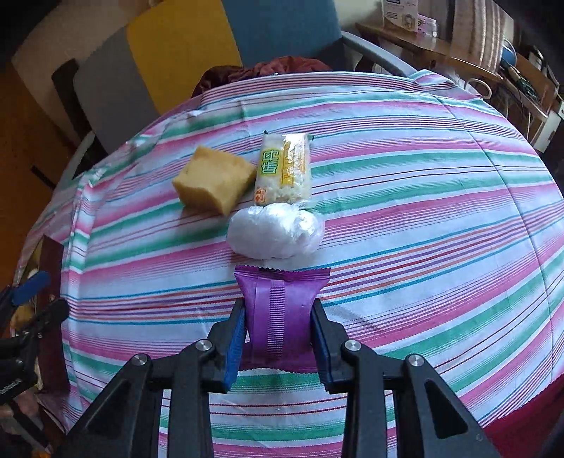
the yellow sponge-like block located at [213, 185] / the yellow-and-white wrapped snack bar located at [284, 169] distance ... 6.6 cm
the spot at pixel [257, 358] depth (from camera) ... 10.0 cm
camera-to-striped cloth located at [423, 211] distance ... 16.6 cm
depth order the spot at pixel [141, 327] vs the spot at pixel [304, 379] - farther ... the spot at pixel [141, 327]
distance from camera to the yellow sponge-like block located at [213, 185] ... 18.5 cm
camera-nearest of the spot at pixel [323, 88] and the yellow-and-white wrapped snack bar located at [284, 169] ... the yellow-and-white wrapped snack bar located at [284, 169]
